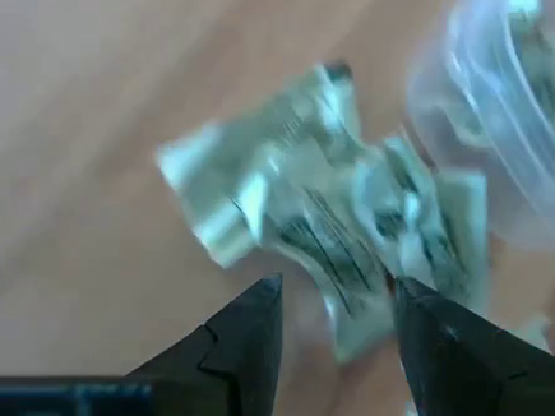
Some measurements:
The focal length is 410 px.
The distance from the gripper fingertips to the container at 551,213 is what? 90 mm
